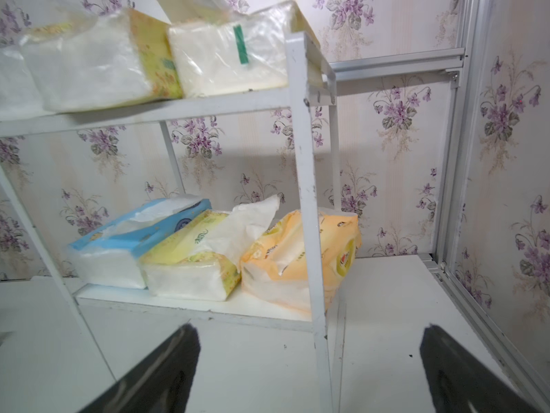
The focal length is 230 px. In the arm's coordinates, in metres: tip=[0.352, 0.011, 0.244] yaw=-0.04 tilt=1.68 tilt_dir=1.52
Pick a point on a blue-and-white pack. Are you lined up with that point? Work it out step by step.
Blue-and-white pack: at (105, 255)
Where the gripper would land, going straight down: below the image
Gap right in the image ≈ -0.216 m
Gap up in the image ≈ 0.134 m
Image right, in the arm's axes = (cos(yaw), sin(yaw)) = (cos(-0.04), sin(-0.04)) = (0.999, -0.040)
Image up, in the arm's axes = (-sin(yaw), cos(yaw)) = (0.040, 0.999)
Move = gap right · image right + gap up · image up = -0.216 · (0.999, -0.040) + 0.134 · (0.040, 0.999) = (-0.210, 0.143) m
Target = tip + move = (0.352, 0.011) + (-0.210, 0.143) = (0.142, 0.154) m
Distance to move = √((-0.210)² + 0.143²) = 0.254 m
Lined up (within 0.02 m)? 0.254 ≥ 0.02, so no
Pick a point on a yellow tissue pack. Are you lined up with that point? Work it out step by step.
Yellow tissue pack: at (274, 267)
Where the gripper would land, going straight down: below the image
Gap right in the image ≈ -0.036 m
Gap up in the image ≈ 0.113 m
Image right, in the arm's axes = (cos(yaw), sin(yaw)) = (cos(-0.04), sin(-0.04)) = (0.999, -0.040)
Image up, in the arm's axes = (-sin(yaw), cos(yaw)) = (0.040, 0.999)
Move = gap right · image right + gap up · image up = -0.036 · (0.999, -0.040) + 0.113 · (0.040, 0.999) = (-0.031, 0.114) m
Target = tip + move = (0.352, 0.011) + (-0.031, 0.114) = (0.321, 0.125) m
Distance to move = √((-0.031)² + 0.114²) = 0.118 m
Lined up (within 0.02 m)? 0.118 ≥ 0.02, so no
